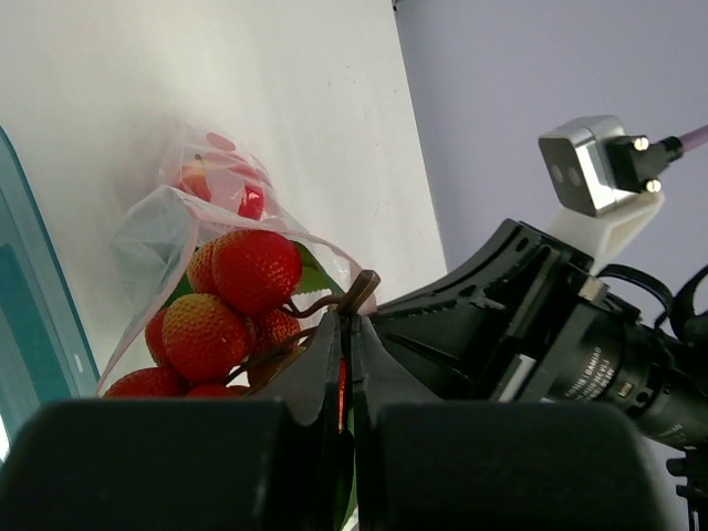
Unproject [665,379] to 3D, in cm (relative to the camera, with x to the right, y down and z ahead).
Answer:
(14.8, 5.3, 20.4)

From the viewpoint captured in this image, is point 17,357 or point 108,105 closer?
point 17,357

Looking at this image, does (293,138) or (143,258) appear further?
(293,138)

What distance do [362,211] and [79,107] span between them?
36.4 cm

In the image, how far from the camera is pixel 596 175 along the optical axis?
0.189 metres

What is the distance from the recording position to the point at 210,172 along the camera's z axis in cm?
38.8

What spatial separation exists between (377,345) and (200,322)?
0.276ft

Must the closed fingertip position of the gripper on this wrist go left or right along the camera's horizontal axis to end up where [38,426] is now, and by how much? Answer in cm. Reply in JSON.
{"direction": "left", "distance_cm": 2.2}

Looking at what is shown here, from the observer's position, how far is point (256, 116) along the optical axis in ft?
1.594

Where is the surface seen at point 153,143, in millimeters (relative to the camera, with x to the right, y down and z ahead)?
(-185, -115, 391)

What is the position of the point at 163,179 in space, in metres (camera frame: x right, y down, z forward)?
(-0.174, -0.081, 0.388)

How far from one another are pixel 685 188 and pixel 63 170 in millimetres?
768

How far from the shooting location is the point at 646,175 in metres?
0.180

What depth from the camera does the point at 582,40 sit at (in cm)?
65.1

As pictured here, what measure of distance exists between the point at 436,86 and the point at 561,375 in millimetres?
718

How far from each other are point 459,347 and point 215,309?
0.387ft

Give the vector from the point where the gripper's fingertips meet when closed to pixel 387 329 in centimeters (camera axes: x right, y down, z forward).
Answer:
(1.8, 1.1, 6.7)

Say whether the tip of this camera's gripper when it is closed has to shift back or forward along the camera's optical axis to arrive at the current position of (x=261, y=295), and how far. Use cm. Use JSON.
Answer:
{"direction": "forward", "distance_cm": 2.4}

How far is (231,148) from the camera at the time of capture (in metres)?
0.453

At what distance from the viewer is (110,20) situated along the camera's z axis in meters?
0.370

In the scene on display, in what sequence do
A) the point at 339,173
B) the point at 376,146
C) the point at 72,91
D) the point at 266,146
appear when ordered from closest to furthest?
the point at 72,91
the point at 266,146
the point at 339,173
the point at 376,146

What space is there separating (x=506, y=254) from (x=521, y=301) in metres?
0.024

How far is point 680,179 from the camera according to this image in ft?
2.046

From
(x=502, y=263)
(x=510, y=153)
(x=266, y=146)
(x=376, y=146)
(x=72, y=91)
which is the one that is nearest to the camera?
(x=502, y=263)

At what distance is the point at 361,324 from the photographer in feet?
0.430

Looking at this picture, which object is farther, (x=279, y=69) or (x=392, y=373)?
(x=279, y=69)

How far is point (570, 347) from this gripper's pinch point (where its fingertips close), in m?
0.105
